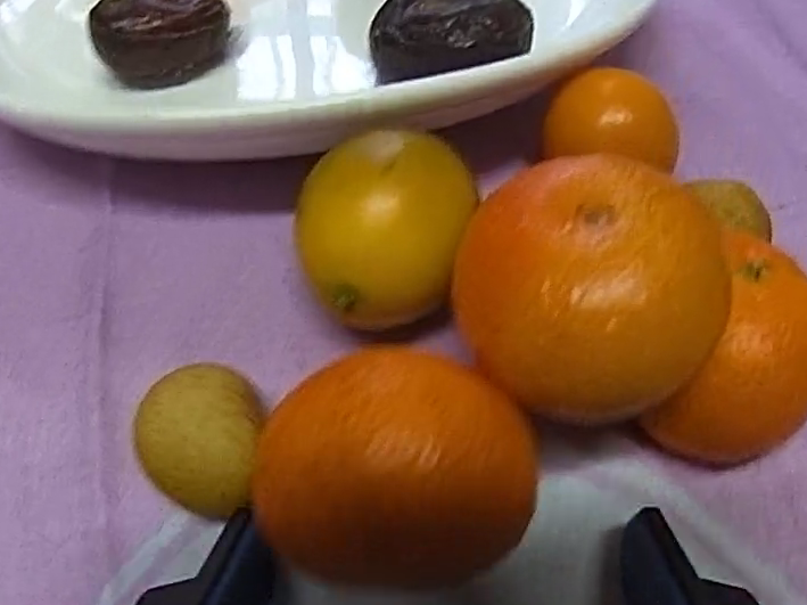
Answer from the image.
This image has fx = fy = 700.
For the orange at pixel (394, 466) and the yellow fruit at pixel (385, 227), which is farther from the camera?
the yellow fruit
